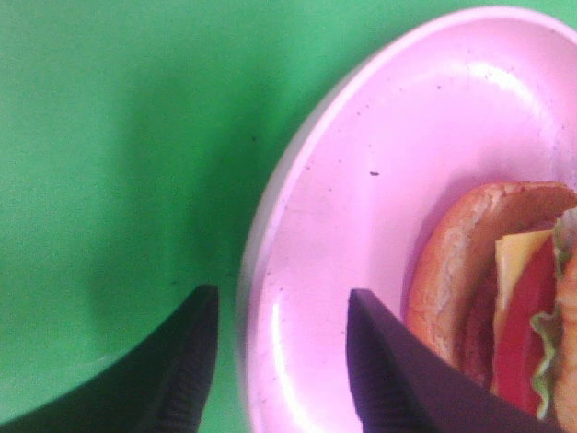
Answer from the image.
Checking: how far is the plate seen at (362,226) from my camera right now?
15.9cm
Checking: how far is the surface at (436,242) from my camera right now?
17.0cm
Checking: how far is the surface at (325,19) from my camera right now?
14.3cm
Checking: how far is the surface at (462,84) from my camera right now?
16.9cm
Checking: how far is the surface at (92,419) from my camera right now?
6.2cm
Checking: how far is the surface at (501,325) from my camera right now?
15.8cm
